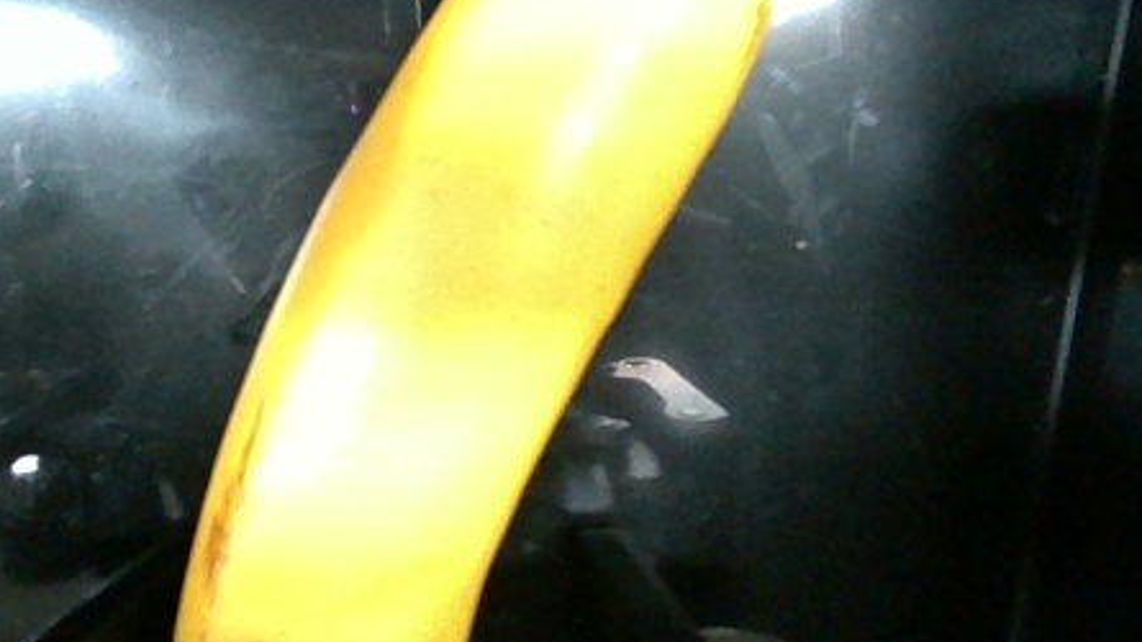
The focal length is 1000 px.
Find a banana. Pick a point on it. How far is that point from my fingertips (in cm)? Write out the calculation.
Where the fingertips would meet: at (394, 595), depth ≈ 16.4 cm
Banana: at (527, 157), depth ≈ 10.3 cm
Ahead = object depth − fingertip depth = 10.3 − 16.4 = -6.1 cm
Right of the fingertips ≈ 1.8 cm
Down from the fingertips ≈ -6.9 cm
Straight-line distance = √(ahead² + right² + down²) = √((-6.1)² + 1.8² + (-6.9)²) = 9.4 cm
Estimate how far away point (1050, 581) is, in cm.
14.8
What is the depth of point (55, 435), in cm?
14.3
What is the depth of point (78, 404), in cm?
14.3
